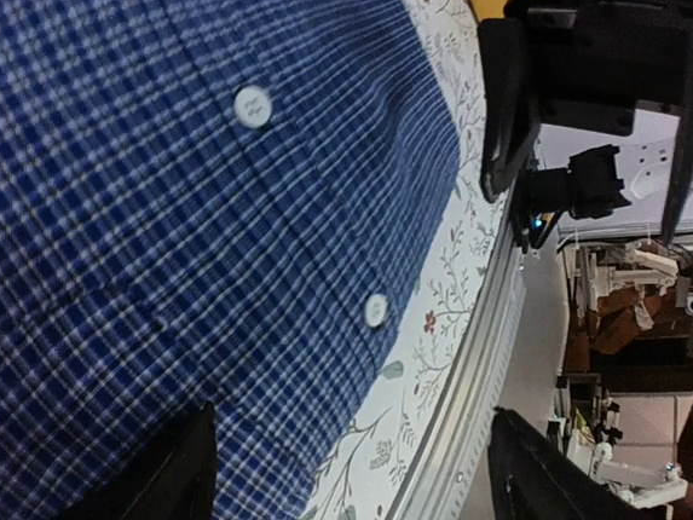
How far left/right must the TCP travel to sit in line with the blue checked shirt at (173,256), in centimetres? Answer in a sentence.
Laterally, the blue checked shirt at (173,256) lies away from the gripper tips by 4.7 centimetres to the left.

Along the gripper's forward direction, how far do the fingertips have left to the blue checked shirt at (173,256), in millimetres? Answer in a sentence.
Projected onto the approach axis, the distance from the fingertips to the blue checked shirt at (173,256) comes to 26 millimetres.

